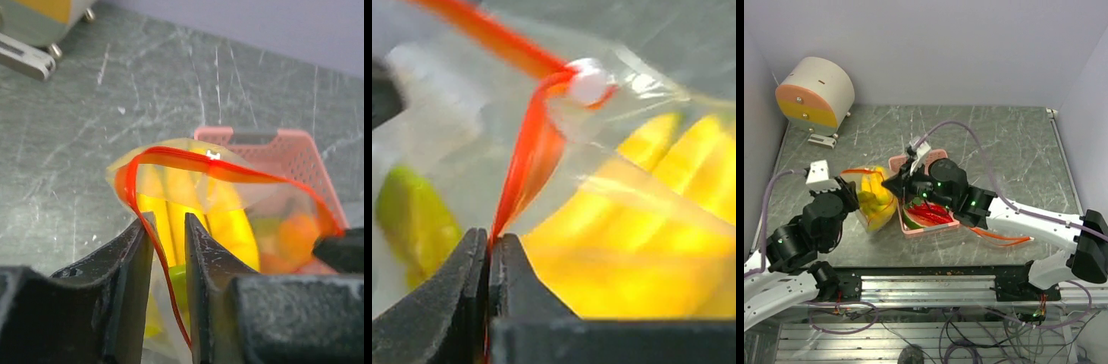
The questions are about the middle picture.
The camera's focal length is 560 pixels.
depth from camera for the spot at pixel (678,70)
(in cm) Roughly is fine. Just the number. 50
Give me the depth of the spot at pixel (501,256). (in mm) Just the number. 118
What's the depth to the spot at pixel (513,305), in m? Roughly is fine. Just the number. 0.09
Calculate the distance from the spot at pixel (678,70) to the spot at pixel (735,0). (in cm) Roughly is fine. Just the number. 9
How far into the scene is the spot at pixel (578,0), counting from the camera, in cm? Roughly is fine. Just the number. 58
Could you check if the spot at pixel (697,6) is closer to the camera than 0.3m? no
